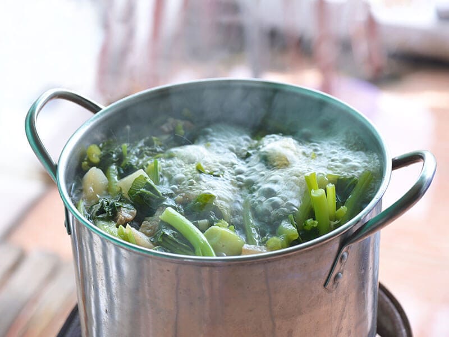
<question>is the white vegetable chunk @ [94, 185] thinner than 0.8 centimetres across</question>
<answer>no</answer>
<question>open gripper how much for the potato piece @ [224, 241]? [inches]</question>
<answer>roughly 0.8 inches</answer>
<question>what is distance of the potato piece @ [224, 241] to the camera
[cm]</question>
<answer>roughly 63.0 centimetres</answer>
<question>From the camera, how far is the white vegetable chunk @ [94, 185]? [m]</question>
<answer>roughly 0.706 metres</answer>
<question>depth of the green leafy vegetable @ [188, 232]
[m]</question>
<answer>roughly 0.632 metres</answer>
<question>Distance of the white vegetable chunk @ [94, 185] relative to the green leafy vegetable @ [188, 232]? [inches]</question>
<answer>roughly 4.5 inches</answer>
